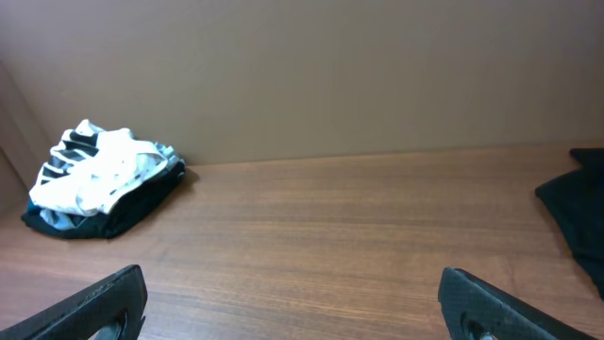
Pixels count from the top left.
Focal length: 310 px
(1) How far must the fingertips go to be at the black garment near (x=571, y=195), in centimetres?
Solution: 44.2 cm
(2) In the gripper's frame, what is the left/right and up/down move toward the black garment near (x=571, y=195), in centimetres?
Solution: right: 33.8 cm, down: 11.5 cm
